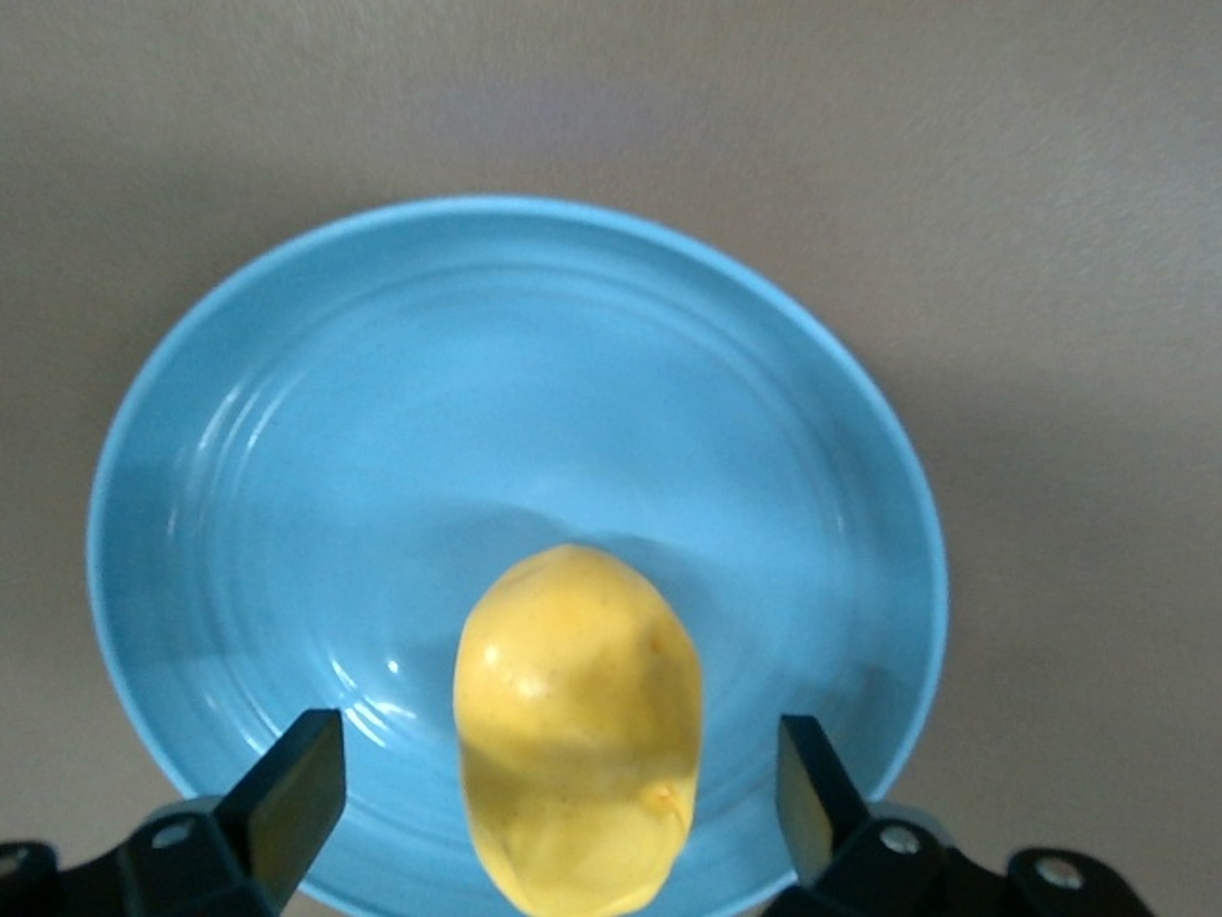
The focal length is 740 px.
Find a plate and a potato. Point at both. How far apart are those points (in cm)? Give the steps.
Plate: pixel (518, 423), depth ≈ 17.1 cm
Potato: pixel (575, 747), depth ≈ 14.0 cm
Gap in the image plane ≈ 6.5 cm
Depth gap = 17.1 − 14.0 = 3.1 cm
Total distance = √(gap in the image plane² + depth gap²) = √(6.5² + 3.1²) = 7.2 cm
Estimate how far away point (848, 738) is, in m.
0.18
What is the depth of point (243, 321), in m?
0.15
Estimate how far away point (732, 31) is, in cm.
15.0
